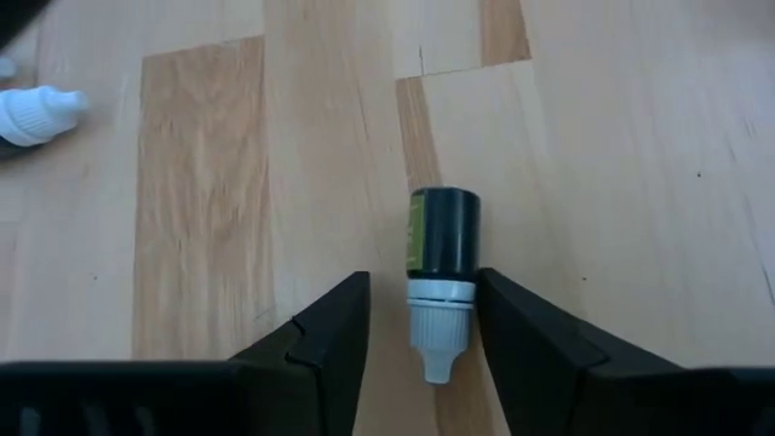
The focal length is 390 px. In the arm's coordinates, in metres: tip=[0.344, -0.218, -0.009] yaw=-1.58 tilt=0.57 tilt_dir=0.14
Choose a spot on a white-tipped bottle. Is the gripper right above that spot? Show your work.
White-tipped bottle: pixel (41, 110)
Where the gripper would land: (426, 290)
Offset right in the picture ≈ -0.120 m
Offset up in the picture ≈ 0.056 m
Picture right, in the arm's axes = (cos(yaw), sin(yaw)) = (cos(-1.58), sin(-1.58)) = (-0.009, -1.000)
Picture up, in the arm's axes = (-sin(yaw), cos(yaw)) = (1.000, -0.009)
Move = offset right * picture right + offset up * picture up = -0.120 * (-0.009, -1.000) + 0.056 * (1.000, -0.009) = (0.057, 0.119) m
Target = tip + move = (0.344, -0.218) + (0.057, 0.119) = (0.401, -0.099) m
Length of the move = sqrt(0.057^2 + 0.119^2) = 0.132 m
Lined up (within 0.02 m)? 0.132 >= 0.02, so no
